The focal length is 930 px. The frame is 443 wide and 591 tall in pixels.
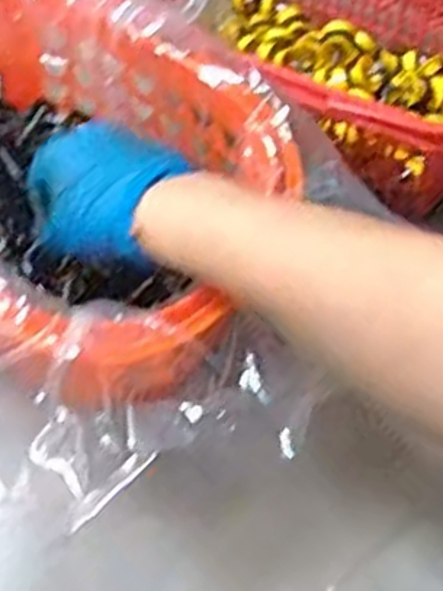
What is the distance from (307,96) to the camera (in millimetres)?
528

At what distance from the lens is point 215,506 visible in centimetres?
50.2

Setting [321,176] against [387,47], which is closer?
[321,176]

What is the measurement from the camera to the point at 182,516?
496mm

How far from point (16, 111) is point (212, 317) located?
0.235 m

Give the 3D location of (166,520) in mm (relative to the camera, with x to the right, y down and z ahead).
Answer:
(-28, 115, 492)

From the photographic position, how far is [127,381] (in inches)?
16.32

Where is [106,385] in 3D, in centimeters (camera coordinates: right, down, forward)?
(-5.0, 3.8, 41.1)

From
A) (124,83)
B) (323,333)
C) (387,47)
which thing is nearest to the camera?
(323,333)

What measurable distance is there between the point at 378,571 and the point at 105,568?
140 millimetres

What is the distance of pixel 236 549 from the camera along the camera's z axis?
0.494 meters

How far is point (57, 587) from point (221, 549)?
0.274 feet

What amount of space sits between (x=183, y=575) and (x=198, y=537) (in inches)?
0.78

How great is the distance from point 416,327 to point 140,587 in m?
0.217

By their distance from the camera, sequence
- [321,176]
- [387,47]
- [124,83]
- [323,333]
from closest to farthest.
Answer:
[323,333] < [321,176] < [124,83] < [387,47]

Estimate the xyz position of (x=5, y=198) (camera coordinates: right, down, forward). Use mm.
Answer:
(-128, -58, 555)

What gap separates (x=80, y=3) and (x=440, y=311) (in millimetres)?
298

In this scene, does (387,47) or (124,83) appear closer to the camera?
(124,83)

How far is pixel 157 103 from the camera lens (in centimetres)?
54.6

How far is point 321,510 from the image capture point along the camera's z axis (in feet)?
1.668

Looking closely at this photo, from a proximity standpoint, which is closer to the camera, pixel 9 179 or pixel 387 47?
pixel 9 179

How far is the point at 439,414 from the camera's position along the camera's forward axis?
34.1cm

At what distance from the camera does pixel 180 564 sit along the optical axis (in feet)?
1.594
